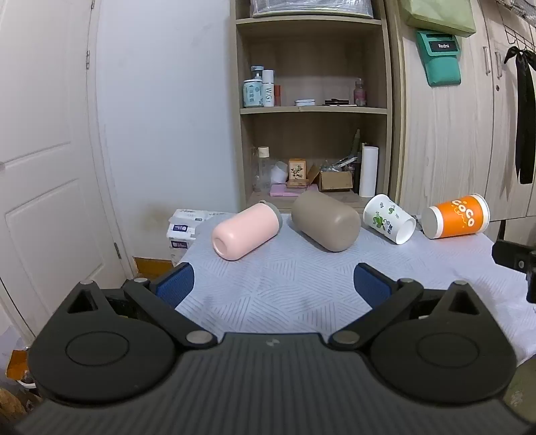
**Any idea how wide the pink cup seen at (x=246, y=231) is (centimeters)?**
Somewhere near 6.3 cm.

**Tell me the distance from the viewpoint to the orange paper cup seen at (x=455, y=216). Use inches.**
Around 14.6 in.

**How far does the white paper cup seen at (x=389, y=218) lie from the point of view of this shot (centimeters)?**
39.3 cm.

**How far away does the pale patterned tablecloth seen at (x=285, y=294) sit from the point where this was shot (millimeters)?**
Close to 303 mm.

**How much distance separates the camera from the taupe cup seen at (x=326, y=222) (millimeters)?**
The camera is 371 mm from the taupe cup seen at (x=326, y=222).

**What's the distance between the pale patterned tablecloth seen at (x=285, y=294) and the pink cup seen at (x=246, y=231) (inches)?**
roughly 4.7 in

